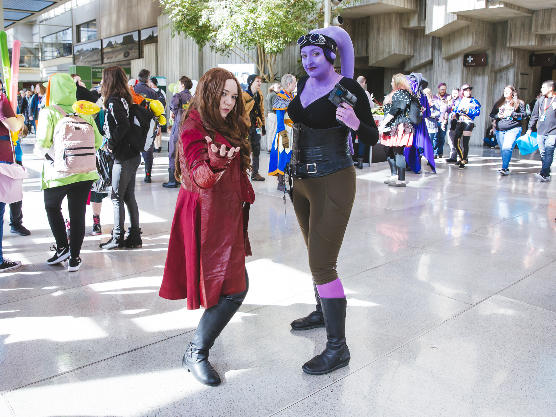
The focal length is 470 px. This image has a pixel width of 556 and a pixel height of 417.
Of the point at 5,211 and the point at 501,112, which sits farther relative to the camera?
the point at 501,112

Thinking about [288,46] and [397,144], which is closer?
[397,144]

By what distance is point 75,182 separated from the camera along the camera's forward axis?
3773 mm

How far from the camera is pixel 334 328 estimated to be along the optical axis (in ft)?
7.97

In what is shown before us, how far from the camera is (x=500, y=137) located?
29.5 feet

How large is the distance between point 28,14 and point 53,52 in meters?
12.5

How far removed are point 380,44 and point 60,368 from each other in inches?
588

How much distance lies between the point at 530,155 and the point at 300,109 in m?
11.9

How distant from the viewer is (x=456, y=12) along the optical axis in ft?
41.2

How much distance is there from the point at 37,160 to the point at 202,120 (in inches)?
392

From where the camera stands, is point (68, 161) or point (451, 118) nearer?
point (68, 161)

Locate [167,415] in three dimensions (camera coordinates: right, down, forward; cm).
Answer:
(-49, 92, 207)

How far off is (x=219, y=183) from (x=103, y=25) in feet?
76.8

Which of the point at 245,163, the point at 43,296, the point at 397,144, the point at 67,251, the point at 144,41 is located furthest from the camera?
the point at 144,41

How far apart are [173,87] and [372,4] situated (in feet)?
22.4

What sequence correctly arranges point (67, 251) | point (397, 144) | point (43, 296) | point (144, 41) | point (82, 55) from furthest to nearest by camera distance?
point (82, 55), point (144, 41), point (397, 144), point (67, 251), point (43, 296)

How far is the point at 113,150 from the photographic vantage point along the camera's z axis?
423cm

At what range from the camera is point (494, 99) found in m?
14.5

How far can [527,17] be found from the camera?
13055mm

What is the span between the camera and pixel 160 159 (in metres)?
10.9

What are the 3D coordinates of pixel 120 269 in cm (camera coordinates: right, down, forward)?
(-133, 52, 393)

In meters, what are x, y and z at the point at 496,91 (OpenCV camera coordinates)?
(6.74, -3.61, 14.46)

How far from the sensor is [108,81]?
13.7ft
